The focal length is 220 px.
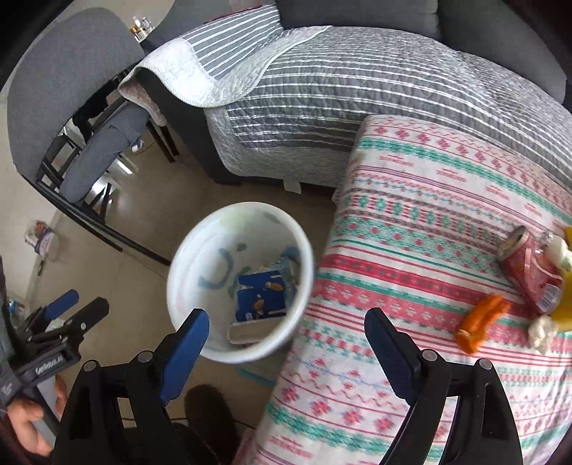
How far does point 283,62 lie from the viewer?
0.292 m

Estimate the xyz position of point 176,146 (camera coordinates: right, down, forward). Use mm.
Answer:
(-607, -576, 1004)

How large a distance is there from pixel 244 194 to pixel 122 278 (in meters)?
0.607

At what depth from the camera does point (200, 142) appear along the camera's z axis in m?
0.530

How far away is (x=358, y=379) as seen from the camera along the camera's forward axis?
0.480 ft

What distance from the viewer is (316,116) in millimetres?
317

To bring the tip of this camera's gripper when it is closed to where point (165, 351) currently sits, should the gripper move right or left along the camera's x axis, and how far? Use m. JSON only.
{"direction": "left", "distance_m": 0.049}

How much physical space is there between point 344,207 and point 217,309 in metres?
0.238

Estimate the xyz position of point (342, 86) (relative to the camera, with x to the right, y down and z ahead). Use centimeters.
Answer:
(8.4, -24.9, 25.7)

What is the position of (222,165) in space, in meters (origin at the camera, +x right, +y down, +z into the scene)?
(-0.194, -0.258, 0.605)

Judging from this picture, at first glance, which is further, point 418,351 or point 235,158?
point 235,158

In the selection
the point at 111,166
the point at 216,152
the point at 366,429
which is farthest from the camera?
the point at 111,166

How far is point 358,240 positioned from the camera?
0.636 ft

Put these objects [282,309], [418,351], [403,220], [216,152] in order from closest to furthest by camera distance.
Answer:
[418,351]
[403,220]
[282,309]
[216,152]

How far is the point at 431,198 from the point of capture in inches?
7.44

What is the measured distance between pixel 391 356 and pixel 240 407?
0.514 meters

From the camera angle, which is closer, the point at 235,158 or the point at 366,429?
the point at 366,429

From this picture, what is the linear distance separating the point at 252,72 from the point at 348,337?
1.444 feet

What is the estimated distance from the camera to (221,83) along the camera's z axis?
34.3 cm

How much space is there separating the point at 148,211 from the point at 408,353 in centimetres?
103.6

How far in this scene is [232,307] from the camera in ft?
1.176

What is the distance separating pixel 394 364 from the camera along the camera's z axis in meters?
0.073

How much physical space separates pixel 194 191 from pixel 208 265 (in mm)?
583

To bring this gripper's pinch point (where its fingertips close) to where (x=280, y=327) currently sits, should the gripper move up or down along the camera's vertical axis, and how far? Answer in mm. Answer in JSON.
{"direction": "down", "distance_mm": 31}

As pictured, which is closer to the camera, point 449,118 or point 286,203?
point 449,118

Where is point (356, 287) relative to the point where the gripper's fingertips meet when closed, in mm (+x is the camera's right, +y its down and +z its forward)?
(57, -6, 49)

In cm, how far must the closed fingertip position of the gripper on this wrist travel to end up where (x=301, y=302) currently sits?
6.6
